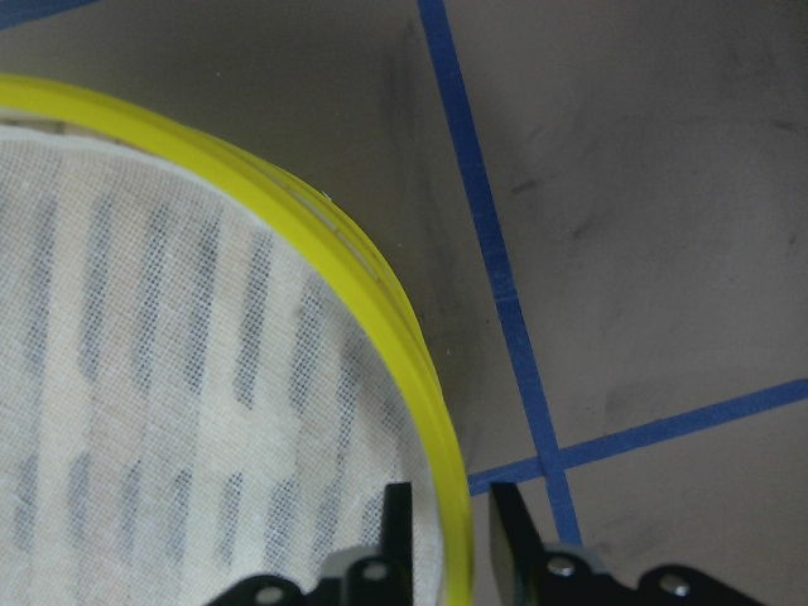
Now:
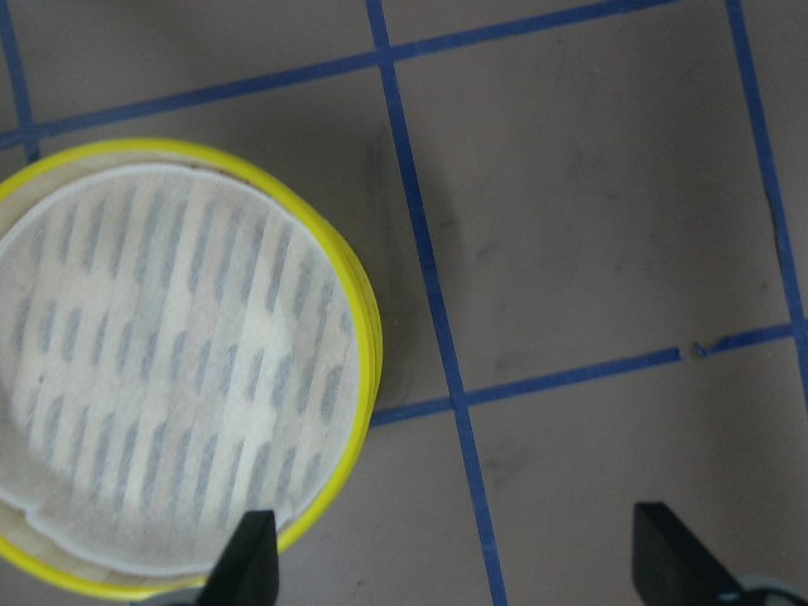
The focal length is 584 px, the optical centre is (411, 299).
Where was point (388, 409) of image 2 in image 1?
hidden
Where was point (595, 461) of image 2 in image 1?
[752, 528]
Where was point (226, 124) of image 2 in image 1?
[136, 38]
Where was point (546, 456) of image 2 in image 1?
[682, 528]
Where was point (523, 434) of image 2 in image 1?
[649, 502]
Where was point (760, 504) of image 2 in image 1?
out of view
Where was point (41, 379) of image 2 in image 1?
out of view
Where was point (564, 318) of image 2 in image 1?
[711, 325]
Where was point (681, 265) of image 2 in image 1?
out of view
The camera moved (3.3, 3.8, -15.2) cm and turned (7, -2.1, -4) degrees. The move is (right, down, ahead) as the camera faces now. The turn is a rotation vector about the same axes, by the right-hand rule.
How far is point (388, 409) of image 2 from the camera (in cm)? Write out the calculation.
Same point in image 1: hidden, so can't triangulate
Depth ≈ 39.6 cm
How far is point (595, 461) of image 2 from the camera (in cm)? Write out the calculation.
Same point in image 1: (752, 528)
Lens distortion: small
Without the rotation = (752, 528) rotated by (-7, 2.1, 4) degrees = (783, 648)
Shift in x = 783 - 595 = 188 px
Pixels from centre = 783 - 411 = 372 px
Depth = (focal length × move right - pixels from centre × move ahead) / shift = (584 × 3.3 - 372 × (-15.2)) / 188 = (1927.2 - (-5654.4)) / 188 = 7581.6 / 188 = 40.3 cm
